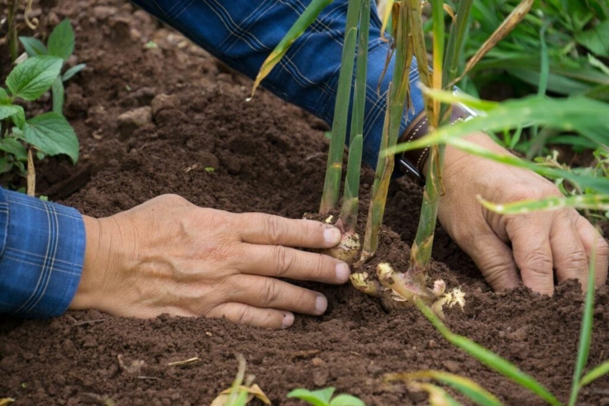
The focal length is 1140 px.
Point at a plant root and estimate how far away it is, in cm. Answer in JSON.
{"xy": [405, 289], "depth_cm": 75.9}
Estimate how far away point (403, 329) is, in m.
0.742
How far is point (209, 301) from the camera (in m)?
0.793
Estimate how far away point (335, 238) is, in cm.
79.1
